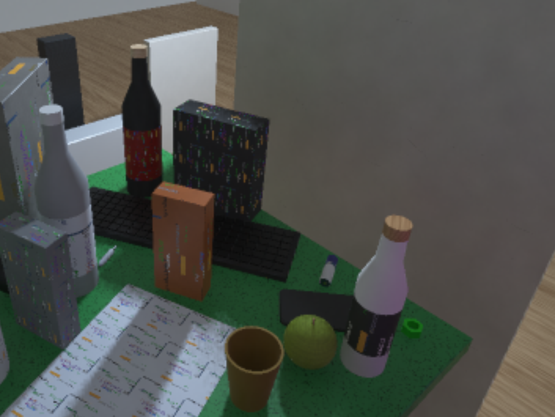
Taking 1100 mm as the threshold, is the spot at x=25, y=106 beyond it from the camera? Yes or no? -> no
Has the bottle at x=378, y=302 got more than 300 mm of space between it and the camera? Yes or no? -> yes
Along the viewing direction, how far away is the spot at x=91, y=406? Use mm. Number only. -> 619
How far away does the box at x=183, y=239 sit from the point where this was shot? Use mm. Number only. -> 733
